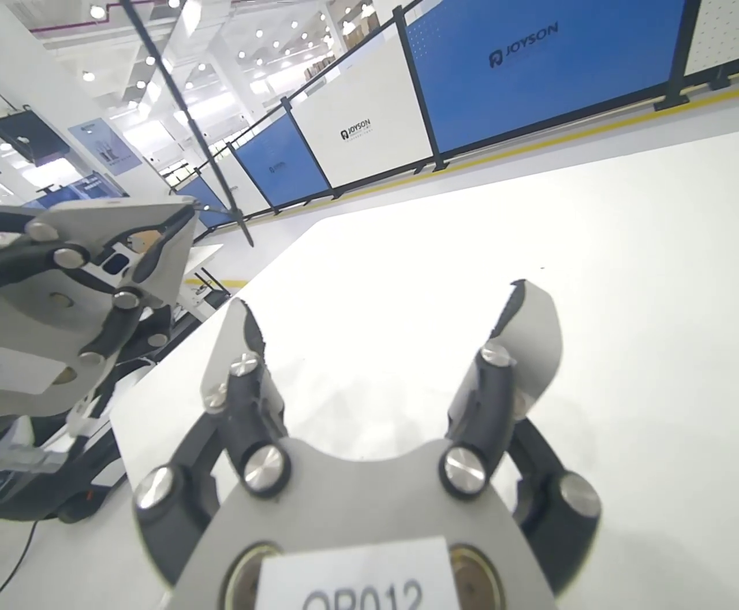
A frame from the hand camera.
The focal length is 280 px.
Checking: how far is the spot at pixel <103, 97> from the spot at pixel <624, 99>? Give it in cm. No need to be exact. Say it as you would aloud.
Seven hundred twenty centimetres
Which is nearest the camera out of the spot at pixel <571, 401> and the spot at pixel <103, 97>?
The spot at pixel <571, 401>
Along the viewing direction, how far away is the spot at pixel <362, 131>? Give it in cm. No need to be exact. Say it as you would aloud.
Two hundred forty centimetres
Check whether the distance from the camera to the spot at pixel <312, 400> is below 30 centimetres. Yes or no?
Yes
